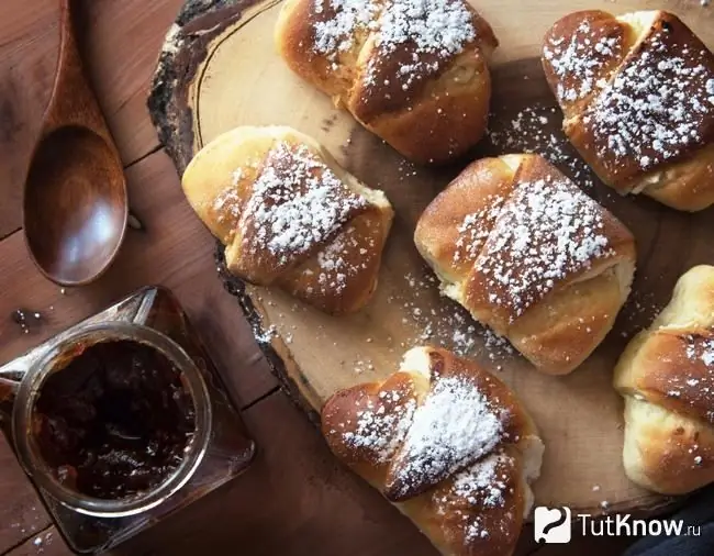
The Euclidean distance from the dark jam in jar seen at (114, 420) to the spoon bowl seen at (74, 206) measures 8.4 centimeters.
Measured in 3D, the distance from the baked roll with sugar dusting seen at (531, 258) to the glass jar rim seen at (56, 365) is 16.1 centimeters.
The depth at the glass jar rim is 49.5 centimeters.
The camera sees the baked roll with sugar dusting seen at (531, 258) at a depth of 49.4 centimeters.
The range from the camera to the spoon bowl seen at (74, 206) is 54.1 centimeters.
